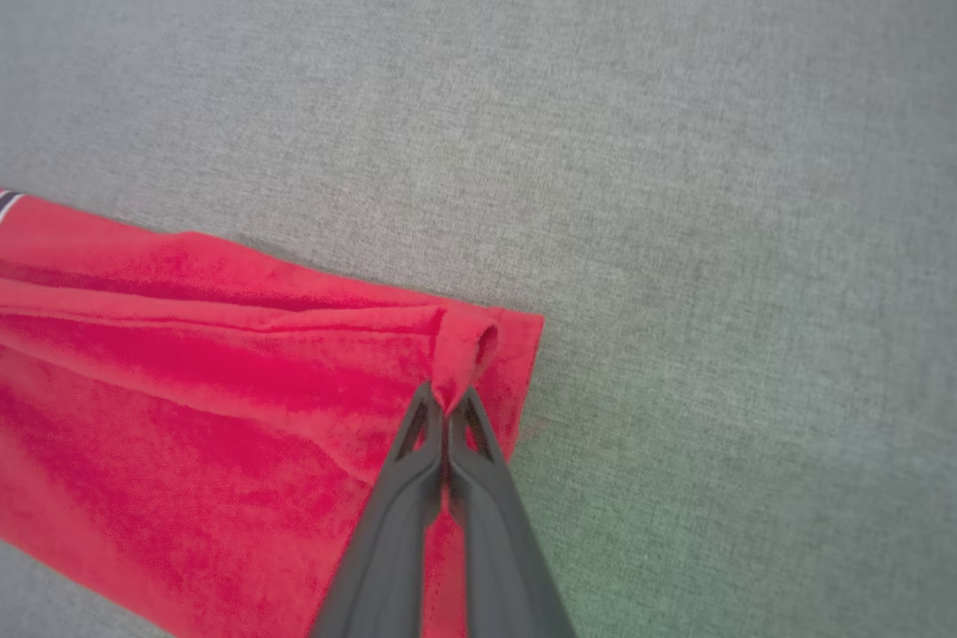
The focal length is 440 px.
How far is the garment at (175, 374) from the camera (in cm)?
14.9
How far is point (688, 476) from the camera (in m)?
0.127
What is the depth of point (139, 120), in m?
0.196
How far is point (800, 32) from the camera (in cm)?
16.2
